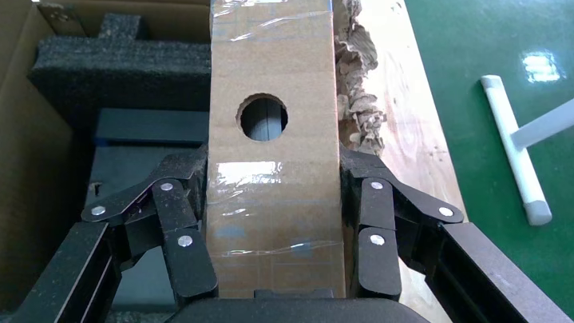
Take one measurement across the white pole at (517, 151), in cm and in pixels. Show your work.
Actual size ≈ 57.1 cm
Edge pixels: (491, 75), (542, 224)
Size in the image = √((542 − 491)² + (224 − 75)²) = 157 px
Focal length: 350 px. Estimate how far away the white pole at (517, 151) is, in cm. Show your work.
Distance = focal length × actual size ÷ size in the image = 350 × 57.1 ÷ 157 = 127.3 cm
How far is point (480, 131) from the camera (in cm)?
130.1
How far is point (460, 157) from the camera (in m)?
1.257
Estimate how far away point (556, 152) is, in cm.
127.7
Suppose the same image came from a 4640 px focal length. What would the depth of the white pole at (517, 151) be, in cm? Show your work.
Distance = focal length × actual size ÷ size in the image = 4640 × 57.1 ÷ 157 = 1687.5 cm
